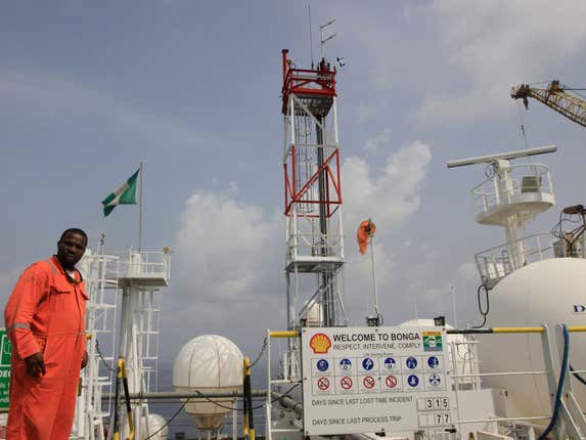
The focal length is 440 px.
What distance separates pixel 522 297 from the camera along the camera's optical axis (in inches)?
382

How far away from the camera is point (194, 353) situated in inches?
755

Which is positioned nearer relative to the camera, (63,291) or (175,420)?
(63,291)

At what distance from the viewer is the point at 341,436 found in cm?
661

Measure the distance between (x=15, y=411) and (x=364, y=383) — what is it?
11.9ft

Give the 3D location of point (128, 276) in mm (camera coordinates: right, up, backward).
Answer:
(-7165, -2464, -18835)

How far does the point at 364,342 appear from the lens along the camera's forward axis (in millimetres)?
5399

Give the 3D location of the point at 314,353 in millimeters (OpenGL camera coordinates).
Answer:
(255, -1602, -5268)

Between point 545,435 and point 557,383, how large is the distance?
64cm

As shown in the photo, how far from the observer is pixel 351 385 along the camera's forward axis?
5.25 metres

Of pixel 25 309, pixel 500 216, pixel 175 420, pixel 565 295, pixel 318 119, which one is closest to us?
pixel 25 309

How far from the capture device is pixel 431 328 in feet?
18.5

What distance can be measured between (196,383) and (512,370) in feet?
42.8

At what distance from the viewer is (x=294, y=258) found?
65.9ft

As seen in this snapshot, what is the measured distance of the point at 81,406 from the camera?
10622mm

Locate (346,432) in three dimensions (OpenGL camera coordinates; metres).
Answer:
(0.62, -2.48, -5.14)

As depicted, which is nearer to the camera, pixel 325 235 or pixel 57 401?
pixel 57 401

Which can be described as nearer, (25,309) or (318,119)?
(25,309)

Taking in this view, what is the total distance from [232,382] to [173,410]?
198 feet

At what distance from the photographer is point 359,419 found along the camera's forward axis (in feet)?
17.0

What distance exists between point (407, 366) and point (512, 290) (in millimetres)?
5844

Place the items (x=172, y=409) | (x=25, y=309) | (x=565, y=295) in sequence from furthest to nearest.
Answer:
(x=172, y=409)
(x=565, y=295)
(x=25, y=309)

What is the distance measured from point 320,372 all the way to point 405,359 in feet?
3.57
